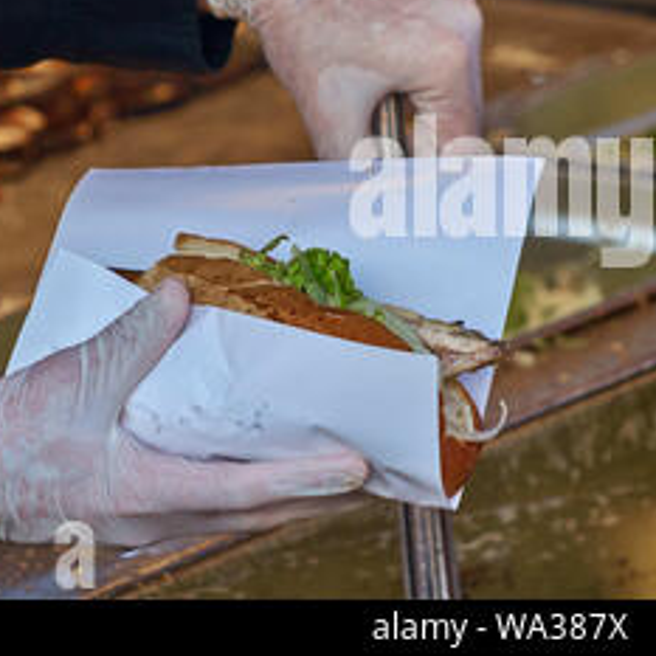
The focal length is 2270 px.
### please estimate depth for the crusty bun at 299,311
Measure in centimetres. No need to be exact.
around 94cm

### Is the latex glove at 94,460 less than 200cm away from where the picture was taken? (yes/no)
yes

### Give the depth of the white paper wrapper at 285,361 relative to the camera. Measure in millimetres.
around 910mm

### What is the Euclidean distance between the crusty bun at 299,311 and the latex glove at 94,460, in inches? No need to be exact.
around 4in

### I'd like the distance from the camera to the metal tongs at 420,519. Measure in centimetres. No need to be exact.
around 113cm

